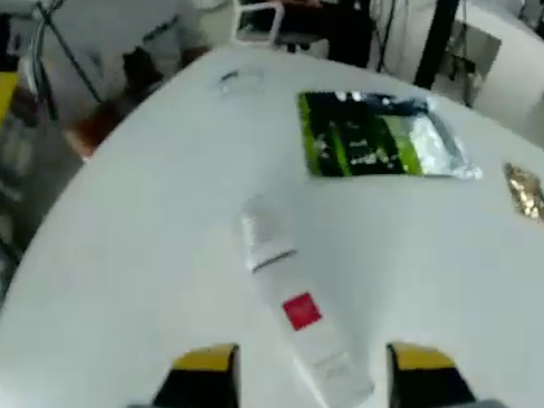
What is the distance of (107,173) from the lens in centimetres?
21.6

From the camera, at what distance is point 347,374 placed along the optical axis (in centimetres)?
10.0

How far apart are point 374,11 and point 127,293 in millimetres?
1660

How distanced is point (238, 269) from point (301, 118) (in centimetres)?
14.5

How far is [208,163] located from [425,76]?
1.676 ft

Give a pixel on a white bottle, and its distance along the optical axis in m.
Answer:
(295, 317), 0.116 m

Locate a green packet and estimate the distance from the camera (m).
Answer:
(386, 137), 0.215 m

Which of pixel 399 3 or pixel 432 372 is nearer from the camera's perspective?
pixel 432 372

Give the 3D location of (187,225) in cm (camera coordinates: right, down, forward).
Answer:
(-5.8, 1.4, 18.0)

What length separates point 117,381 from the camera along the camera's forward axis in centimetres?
12.2

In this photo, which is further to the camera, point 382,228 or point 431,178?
point 431,178

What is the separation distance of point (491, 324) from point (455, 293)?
3.7 cm

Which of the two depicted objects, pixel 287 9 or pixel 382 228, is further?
pixel 287 9

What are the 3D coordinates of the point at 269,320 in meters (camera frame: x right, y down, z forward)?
(-0.003, 0.064, 0.142)

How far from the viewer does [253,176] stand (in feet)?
0.66

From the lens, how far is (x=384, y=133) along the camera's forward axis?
217mm

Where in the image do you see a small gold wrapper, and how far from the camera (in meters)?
(529, 192), 0.179 meters

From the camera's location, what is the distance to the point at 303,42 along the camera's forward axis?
1.16 meters

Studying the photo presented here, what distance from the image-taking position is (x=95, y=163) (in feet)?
0.74

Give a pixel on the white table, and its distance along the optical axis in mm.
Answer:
(522, 331), 112 mm

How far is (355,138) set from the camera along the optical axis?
0.706 ft
